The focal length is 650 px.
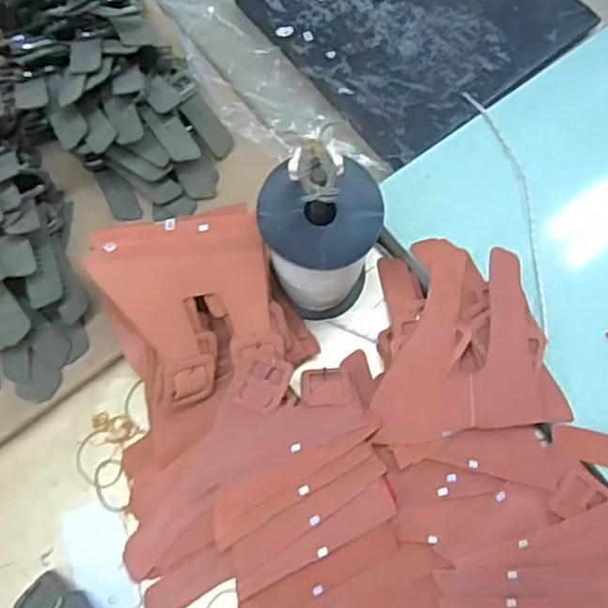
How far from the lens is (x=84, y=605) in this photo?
0.558m

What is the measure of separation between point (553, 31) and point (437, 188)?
0.809 ft

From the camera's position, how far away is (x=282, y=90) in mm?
740

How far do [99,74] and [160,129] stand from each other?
7.4cm

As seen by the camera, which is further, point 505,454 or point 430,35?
point 430,35

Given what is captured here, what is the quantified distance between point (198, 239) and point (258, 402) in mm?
153

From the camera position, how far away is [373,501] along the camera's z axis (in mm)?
570

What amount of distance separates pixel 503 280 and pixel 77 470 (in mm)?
430

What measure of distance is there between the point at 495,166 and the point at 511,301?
0.597ft

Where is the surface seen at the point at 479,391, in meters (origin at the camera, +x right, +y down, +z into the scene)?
(0.158, 0.079, 0.576)

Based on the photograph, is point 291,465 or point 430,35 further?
point 430,35

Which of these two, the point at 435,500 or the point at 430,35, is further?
the point at 430,35

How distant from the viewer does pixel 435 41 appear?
0.738m

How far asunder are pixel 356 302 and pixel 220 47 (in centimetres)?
34.5

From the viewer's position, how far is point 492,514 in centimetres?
56.8

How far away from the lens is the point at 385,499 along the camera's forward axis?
572 millimetres

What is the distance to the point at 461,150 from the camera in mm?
685

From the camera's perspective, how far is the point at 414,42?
2.421 feet

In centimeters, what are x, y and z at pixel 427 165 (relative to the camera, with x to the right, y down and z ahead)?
(13.1, -14.5, 68.2)

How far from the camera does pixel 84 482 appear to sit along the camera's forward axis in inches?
23.96

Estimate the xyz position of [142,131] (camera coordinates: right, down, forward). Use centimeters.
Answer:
(-15.6, -16.7, 63.6)
